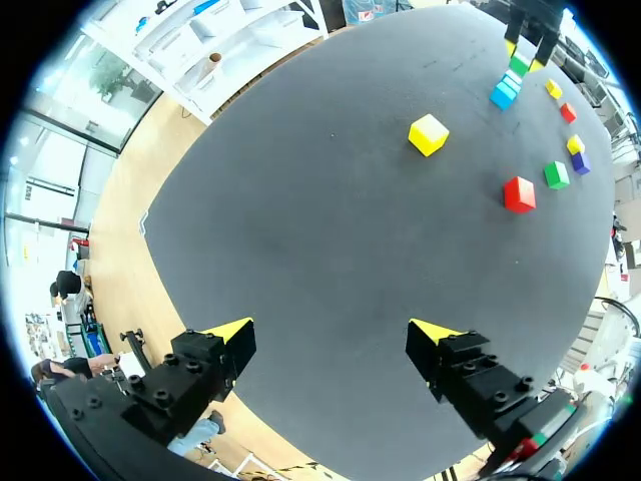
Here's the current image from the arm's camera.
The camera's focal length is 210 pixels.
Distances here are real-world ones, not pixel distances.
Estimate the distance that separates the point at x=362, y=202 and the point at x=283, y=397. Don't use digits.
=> twenty-four centimetres
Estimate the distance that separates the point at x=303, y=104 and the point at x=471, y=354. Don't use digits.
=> thirty centimetres
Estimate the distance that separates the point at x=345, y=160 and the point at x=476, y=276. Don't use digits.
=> nineteen centimetres
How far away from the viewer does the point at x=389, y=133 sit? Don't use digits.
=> twenty-one centimetres
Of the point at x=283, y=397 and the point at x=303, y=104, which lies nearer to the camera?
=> the point at x=283, y=397
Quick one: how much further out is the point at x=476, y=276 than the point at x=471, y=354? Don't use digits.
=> twelve centimetres
